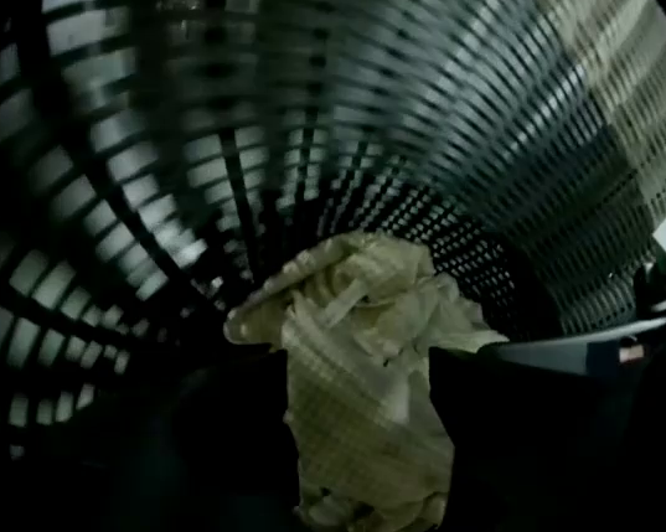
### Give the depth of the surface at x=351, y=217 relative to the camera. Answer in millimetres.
roughly 164 mm

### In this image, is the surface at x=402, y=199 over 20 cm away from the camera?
nope

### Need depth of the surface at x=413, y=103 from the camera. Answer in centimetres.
roughly 7.7 cm

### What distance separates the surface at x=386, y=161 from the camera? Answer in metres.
roughly 0.116 m

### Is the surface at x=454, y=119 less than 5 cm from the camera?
nope

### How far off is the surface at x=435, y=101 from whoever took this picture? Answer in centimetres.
roughly 7.5 cm

